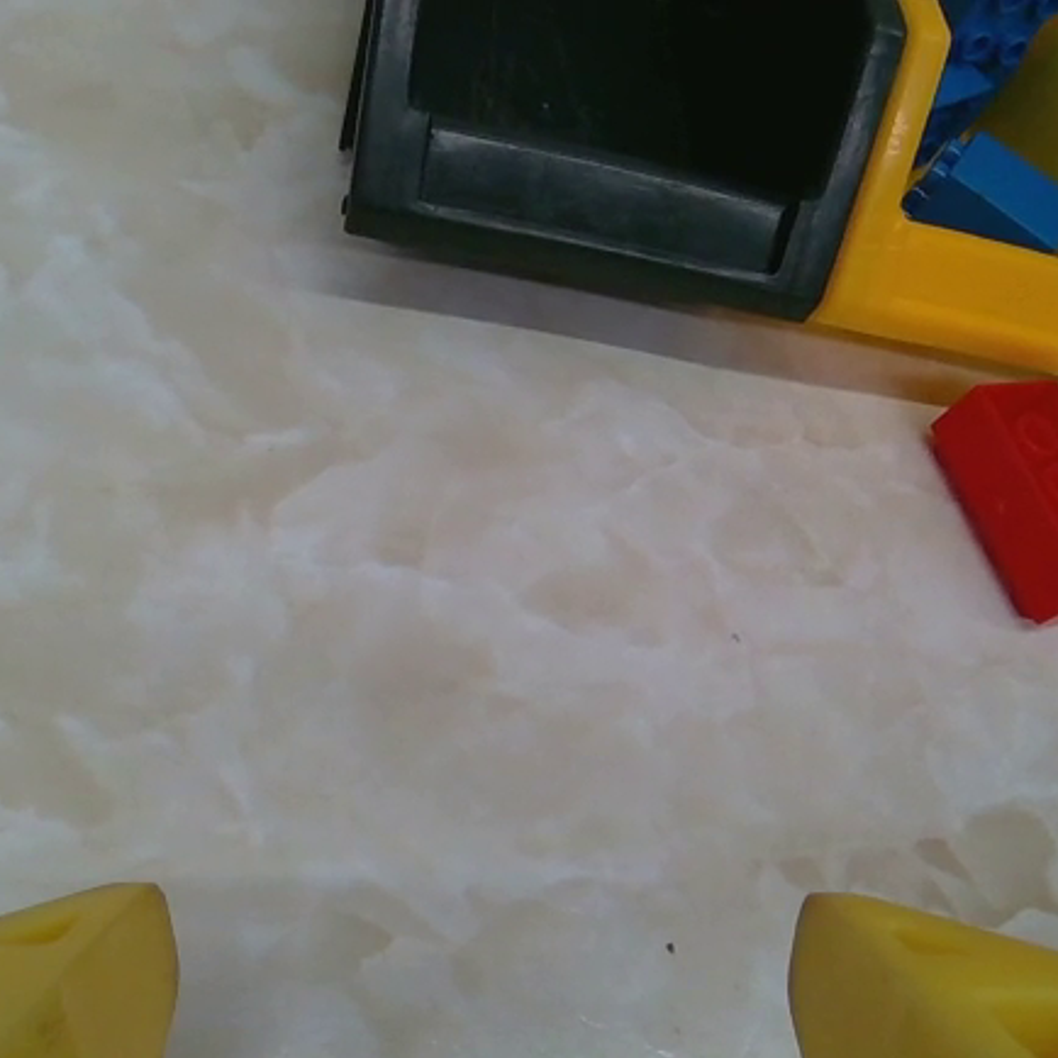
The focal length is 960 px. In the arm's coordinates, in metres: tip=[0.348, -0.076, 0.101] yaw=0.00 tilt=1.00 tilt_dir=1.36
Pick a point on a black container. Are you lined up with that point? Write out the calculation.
Black container: pixel (615, 118)
Going straight down, the gripper lands at: (328, 1019)
Offset right in the picture ≈ 0.066 m
Offset up in the picture ≈ 0.258 m
Picture right, in the arm's axes = (cos(yaw), sin(yaw)) = (cos(0.00), sin(0.00)) = (1.000, 0.000)
Picture up, in the arm's axes = (-sin(yaw), cos(yaw)) = (0.000, 1.000)
Move = offset right × picture right + offset up × picture up = 0.066 × (1.000, 0.000) + 0.258 × (0.000, 1.000) = (0.066, 0.258) m
Goal = tip + move = (0.348, -0.076) + (0.066, 0.258) = (0.414, 0.182) m
Length of the move = √(0.066² + 0.258²) = 0.266 m
Lined up (within 0.02 m)? 0.266 ≥ 0.02, so no
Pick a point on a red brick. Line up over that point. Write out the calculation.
Red brick: pixel (1049, 496)
Going straight down, the gripper lands at: (328, 1019)
Offset right in the picture ≈ 0.173 m
Offset up in the picture ≈ 0.127 m
Picture right, in the arm's axes = (cos(yaw), sin(yaw)) = (cos(0.00), sin(0.00)) = (1.000, 0.000)
Picture up, in the arm's axes = (-sin(yaw), cos(yaw)) = (0.000, 1.000)
Move = offset right × picture right + offset up × picture up = 0.173 × (1.000, 0.000) + 0.127 × (0.000, 1.000) = (0.173, 0.127) m
Goal = tip + move = (0.348, -0.076) + (0.173, 0.127) = (0.521, 0.051) m
Length of the move = √(0.173² + 0.127²) = 0.215 m
Lined up to begin with (within 0.02 m)? 0.215 ≥ 0.02, so no
